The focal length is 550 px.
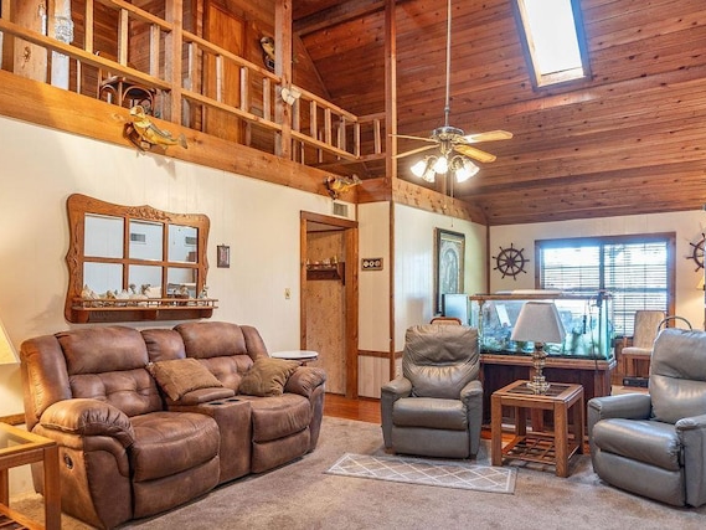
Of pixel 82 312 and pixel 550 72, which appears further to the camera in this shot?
pixel 550 72

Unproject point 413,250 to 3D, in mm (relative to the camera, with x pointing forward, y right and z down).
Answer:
(7214, 796, -195)

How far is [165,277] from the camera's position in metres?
4.65

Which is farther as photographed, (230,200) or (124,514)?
(230,200)

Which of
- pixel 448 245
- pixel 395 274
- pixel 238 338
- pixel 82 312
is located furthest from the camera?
pixel 448 245

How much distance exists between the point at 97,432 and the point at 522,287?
25.0ft

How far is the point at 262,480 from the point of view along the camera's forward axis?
400cm

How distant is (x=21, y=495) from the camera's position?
12.0 feet

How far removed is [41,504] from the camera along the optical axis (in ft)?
11.6

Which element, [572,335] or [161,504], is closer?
[161,504]

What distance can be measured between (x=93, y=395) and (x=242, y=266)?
2.03m

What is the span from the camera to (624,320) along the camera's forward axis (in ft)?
27.7

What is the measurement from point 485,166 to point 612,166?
171 centimetres

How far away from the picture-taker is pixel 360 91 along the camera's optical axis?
26.3ft

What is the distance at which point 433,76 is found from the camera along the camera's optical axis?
7.38m

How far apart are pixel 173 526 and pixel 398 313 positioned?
4011mm

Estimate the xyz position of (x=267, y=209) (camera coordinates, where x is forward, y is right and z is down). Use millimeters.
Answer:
(5637, -869, -568)

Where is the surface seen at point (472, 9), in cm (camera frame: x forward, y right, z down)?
(670, 145, -311)

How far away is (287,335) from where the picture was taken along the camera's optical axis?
5845 mm

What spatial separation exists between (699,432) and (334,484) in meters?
2.39

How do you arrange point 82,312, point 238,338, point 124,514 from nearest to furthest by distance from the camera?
point 124,514 → point 82,312 → point 238,338

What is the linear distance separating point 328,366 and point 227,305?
92.0 inches

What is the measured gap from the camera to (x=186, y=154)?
4857mm
